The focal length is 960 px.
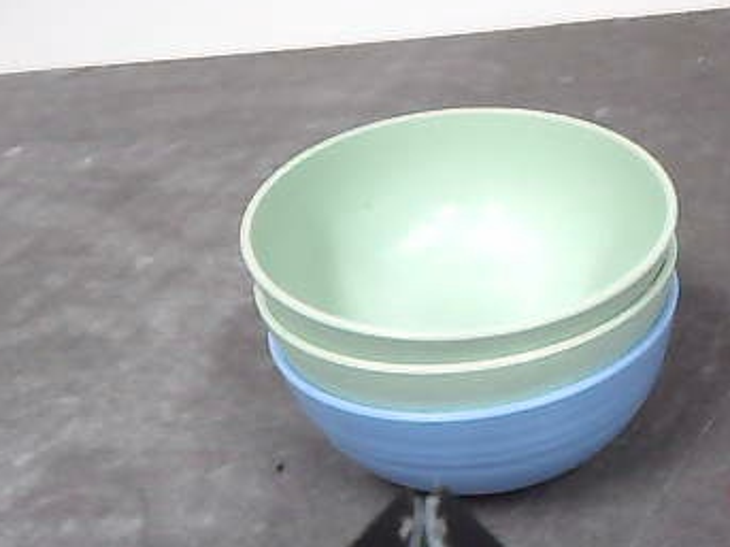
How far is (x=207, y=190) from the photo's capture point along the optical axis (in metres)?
0.585

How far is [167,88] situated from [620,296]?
591 millimetres

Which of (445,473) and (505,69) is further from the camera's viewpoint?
(505,69)

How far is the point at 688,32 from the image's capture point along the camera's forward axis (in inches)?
26.29

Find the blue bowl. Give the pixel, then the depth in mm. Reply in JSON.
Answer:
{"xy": [475, 422], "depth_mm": 263}

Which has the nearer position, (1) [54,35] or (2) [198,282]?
(2) [198,282]

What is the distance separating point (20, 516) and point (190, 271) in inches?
6.90

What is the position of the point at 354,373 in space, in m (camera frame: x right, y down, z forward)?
(-0.003, 0.028, 0.266)

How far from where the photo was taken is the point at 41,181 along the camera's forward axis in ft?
2.137

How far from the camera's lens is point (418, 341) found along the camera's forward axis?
25.1cm

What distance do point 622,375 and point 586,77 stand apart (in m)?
0.402

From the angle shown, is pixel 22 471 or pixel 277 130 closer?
pixel 22 471

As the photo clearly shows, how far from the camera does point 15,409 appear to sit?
412 mm

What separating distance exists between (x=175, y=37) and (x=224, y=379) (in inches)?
19.96

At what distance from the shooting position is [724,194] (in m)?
0.457

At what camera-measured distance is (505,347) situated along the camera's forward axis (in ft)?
0.832

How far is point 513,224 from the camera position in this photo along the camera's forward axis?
0.363m

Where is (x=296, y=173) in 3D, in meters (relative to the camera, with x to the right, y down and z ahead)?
(-0.024, -0.035, 0.340)
